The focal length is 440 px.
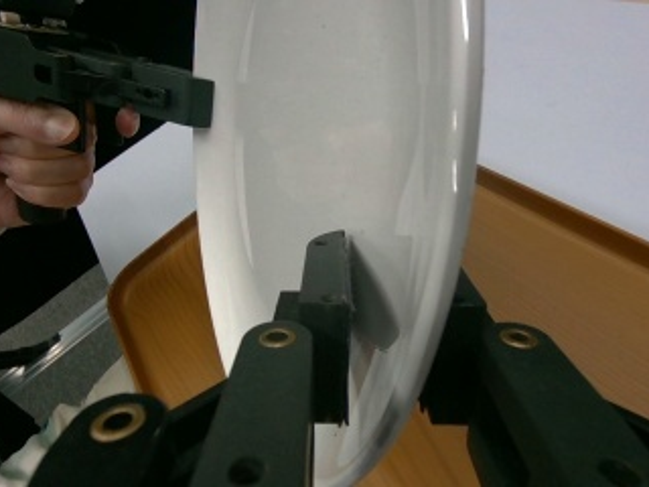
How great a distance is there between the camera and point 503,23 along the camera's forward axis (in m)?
0.431

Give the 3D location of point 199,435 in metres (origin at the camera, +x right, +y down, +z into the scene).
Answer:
(-0.019, 0.029, 0.067)

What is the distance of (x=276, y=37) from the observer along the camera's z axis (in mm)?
167

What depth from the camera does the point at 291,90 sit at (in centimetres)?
16.2

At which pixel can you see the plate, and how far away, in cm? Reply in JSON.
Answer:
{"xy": [333, 153], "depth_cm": 12.9}

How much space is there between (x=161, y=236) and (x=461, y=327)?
0.382m

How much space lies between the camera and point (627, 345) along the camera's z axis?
0.204 meters

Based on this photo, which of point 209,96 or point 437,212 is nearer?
point 437,212

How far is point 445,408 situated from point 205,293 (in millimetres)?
282

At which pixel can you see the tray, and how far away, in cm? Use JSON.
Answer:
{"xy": [599, 305], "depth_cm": 22.1}

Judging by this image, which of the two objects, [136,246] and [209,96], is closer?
[209,96]

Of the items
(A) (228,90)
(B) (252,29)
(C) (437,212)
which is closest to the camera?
(C) (437,212)

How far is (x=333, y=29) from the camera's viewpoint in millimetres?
119

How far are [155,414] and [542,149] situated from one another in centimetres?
31.8

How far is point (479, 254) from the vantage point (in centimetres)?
26.7

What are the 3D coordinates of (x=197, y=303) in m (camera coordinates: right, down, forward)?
(-0.095, 0.045, 0.333)

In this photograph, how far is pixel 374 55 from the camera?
0.096 meters

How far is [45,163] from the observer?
0.248 meters

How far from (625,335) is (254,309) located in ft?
0.580
